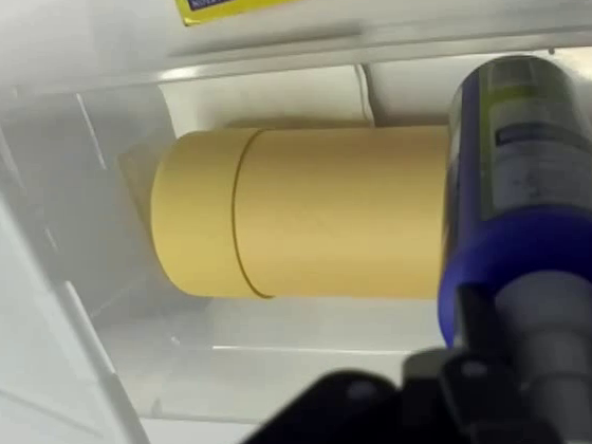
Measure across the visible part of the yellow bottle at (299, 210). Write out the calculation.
True span ≈ 8.6 cm
Edges: (299, 129), (299, 295)
Span in the image = 295 - 129 = 166 px
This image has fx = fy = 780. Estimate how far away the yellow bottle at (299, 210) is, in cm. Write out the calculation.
Distance from the camera = focal length · true span / span in the image = 780 · 8.6 / 166 = 40.4 cm
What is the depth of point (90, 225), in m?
0.416
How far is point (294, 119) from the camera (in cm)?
44.2
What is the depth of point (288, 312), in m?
0.507
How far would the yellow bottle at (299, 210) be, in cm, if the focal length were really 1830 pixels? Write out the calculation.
Distance from the camera = focal length · true span / span in the image = 1830 · 8.6 / 166 = 94.8 cm
